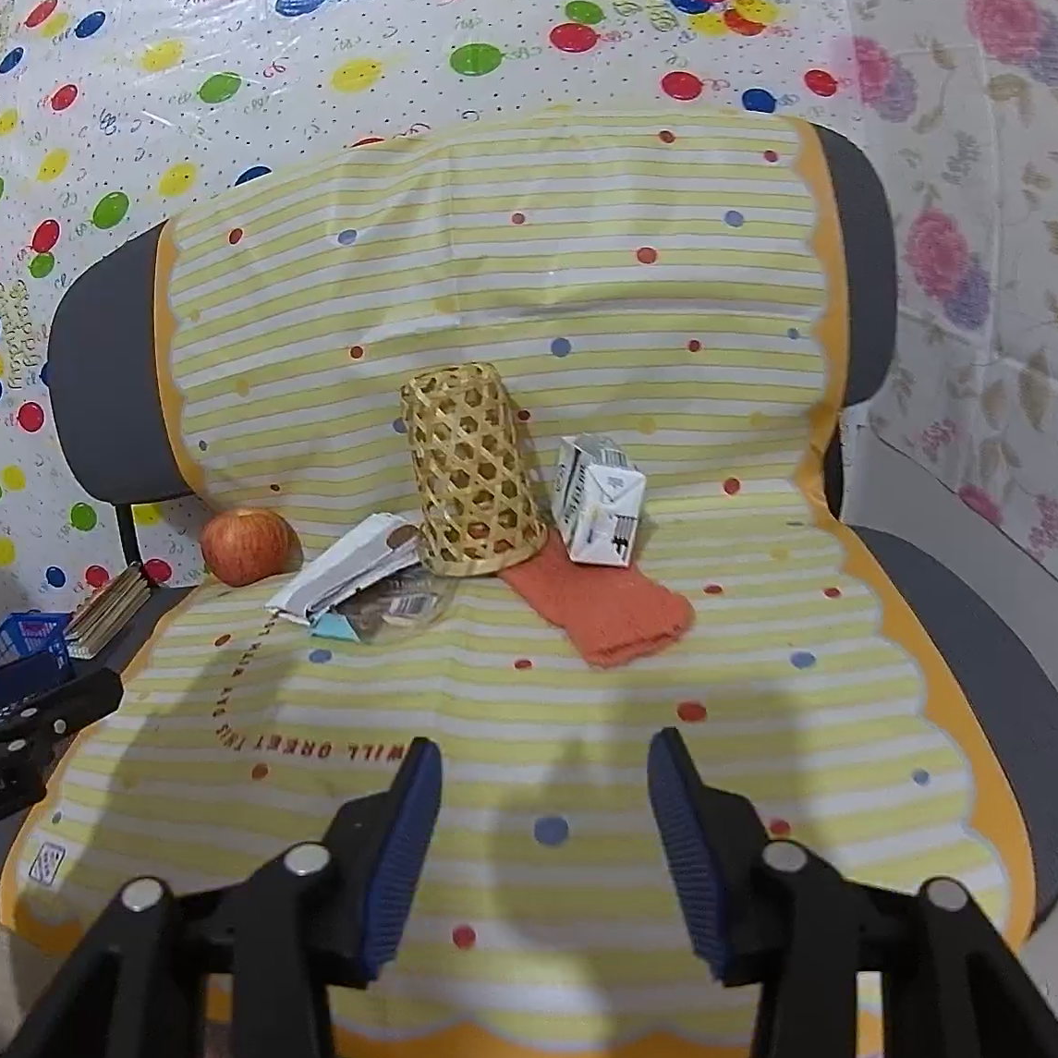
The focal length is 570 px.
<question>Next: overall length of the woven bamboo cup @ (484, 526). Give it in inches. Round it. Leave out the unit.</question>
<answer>5</answer>
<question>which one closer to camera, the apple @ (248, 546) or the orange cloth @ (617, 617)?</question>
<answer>orange cloth</answer>
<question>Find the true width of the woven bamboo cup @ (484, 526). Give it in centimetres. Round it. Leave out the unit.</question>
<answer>7</answer>
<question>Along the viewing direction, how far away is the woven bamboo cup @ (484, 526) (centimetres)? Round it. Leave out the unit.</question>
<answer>37</answer>
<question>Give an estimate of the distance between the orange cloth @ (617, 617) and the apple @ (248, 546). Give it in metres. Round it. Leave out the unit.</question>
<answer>0.32</answer>
